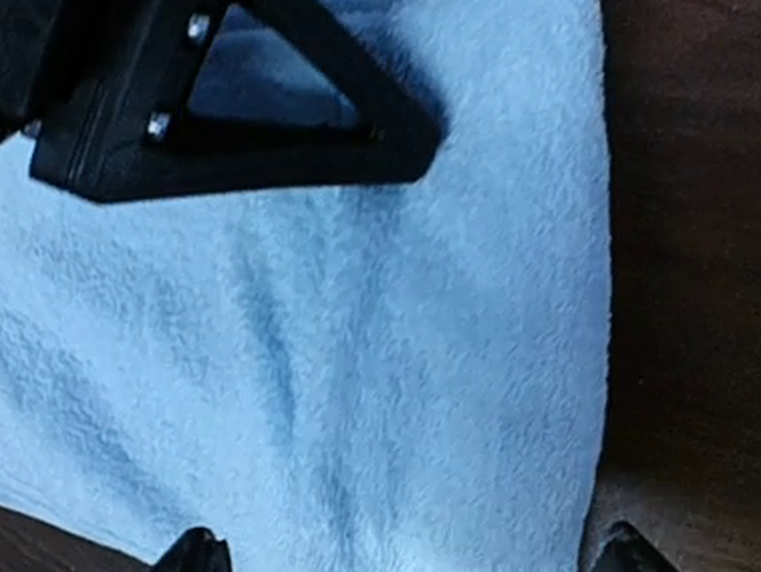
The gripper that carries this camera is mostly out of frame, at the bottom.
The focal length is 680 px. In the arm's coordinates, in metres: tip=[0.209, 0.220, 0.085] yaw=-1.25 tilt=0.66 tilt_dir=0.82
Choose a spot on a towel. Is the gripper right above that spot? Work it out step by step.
Towel: at (349, 381)
Going straight down, the gripper lands at: (493, 477)
Gap right in the image ≈ -0.035 m
Gap up in the image ≈ 0.021 m
Image right, in the arm's axes = (cos(yaw), sin(yaw)) = (cos(-1.25), sin(-1.25)) = (0.315, -0.949)
Image up, in the arm's axes = (-sin(yaw), cos(yaw)) = (0.949, 0.315)
Move = gap right · image right + gap up · image up = -0.035 · (0.315, -0.949) + 0.021 · (0.949, 0.315) = (0.009, 0.040) m
New position = tip + move = (0.209, 0.220) + (0.009, 0.040) = (0.218, 0.260) m
Length of the move = √(0.009² + 0.040²) = 0.041 m
Lined up (within 0.02 m)? 0.041 ≥ 0.02, so no
